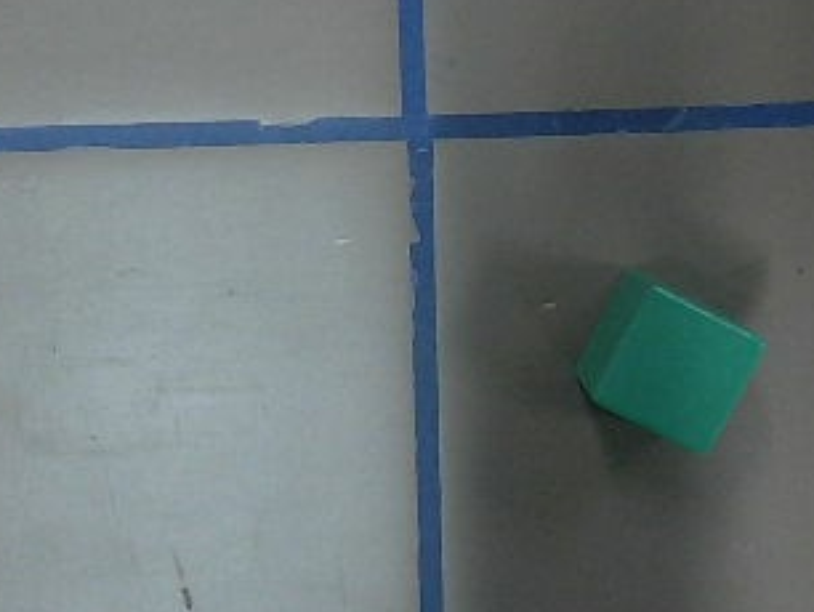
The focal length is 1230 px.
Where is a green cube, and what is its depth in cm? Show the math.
Position in the image: (666, 365)
Endpoints: (596, 328), (738, 399)
Size in pixels = √((738 - 596)² + (399 - 328)²) = 159 px
True size ≈ 5.9 cm
Distance = focal length · true size / size in pixels = 1230 · 5.9 / 159 = 45.6 cm
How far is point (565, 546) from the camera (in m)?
0.514
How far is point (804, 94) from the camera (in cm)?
49.1
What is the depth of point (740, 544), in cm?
51.5
